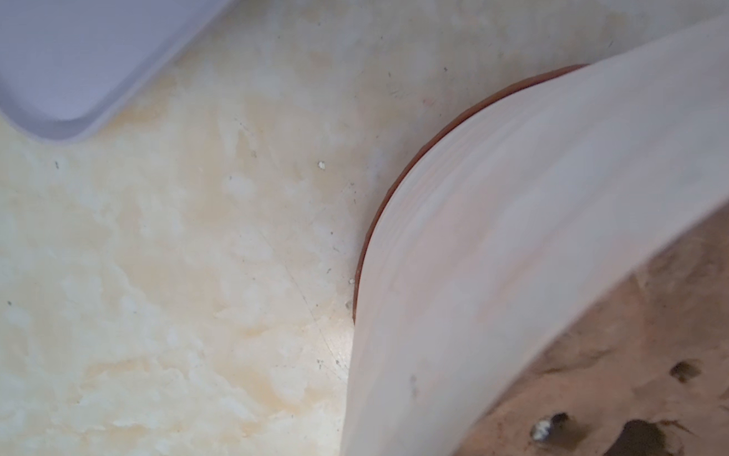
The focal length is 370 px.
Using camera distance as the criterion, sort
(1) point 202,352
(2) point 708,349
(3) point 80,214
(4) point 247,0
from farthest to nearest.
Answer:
(1) point 202,352 → (3) point 80,214 → (4) point 247,0 → (2) point 708,349

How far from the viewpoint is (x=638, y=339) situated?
0.091 metres

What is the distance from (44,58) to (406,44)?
0.575 feet

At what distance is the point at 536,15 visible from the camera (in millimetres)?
186

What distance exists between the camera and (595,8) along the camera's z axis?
0.186 metres

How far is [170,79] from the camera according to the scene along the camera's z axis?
0.186m

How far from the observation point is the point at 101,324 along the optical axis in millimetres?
221

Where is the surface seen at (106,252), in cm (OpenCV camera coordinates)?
(-15.3, 1.4, 20.8)

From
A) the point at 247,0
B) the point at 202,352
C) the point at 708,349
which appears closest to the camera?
the point at 708,349

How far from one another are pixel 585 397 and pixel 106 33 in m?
0.233

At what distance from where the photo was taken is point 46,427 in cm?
24.2

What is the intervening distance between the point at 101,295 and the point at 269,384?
117mm

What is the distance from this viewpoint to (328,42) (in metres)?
0.186

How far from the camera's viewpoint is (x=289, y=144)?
196 millimetres

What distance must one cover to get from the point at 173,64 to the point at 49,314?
0.168m

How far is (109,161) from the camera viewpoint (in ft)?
0.640

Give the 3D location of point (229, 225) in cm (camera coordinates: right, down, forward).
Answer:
(-7.7, 0.0, 20.6)

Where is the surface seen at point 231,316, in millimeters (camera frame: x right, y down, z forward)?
(-83, 52, 221)

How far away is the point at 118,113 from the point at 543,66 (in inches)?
8.20

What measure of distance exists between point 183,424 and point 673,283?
0.278m

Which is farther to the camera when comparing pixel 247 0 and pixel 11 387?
pixel 11 387

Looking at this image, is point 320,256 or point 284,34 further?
point 320,256

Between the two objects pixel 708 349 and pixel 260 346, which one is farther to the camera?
pixel 260 346
